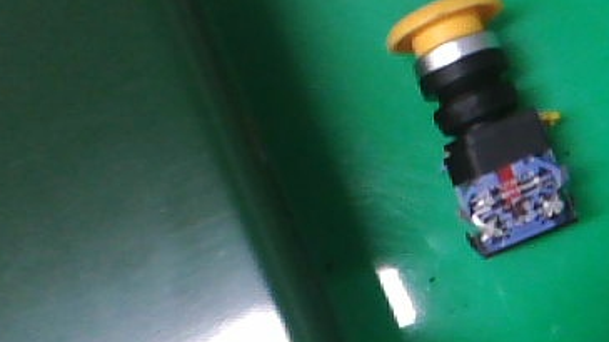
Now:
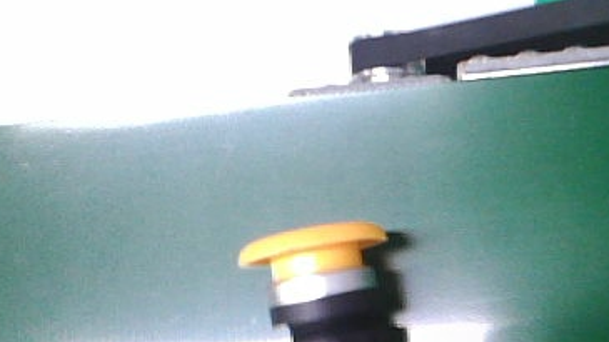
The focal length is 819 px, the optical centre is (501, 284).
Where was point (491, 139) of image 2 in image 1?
out of view
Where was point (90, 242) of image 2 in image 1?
out of view
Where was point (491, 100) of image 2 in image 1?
out of view
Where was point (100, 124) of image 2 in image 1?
out of view
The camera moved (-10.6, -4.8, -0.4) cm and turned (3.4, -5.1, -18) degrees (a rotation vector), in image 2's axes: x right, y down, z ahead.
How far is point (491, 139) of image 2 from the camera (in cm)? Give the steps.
Match in image 1: out of view, so can't triangulate
Estimated depth ≈ 23.7 cm
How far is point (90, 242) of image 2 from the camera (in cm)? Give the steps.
Match in image 1: out of view, so can't triangulate
Estimated depth ≈ 24.1 cm
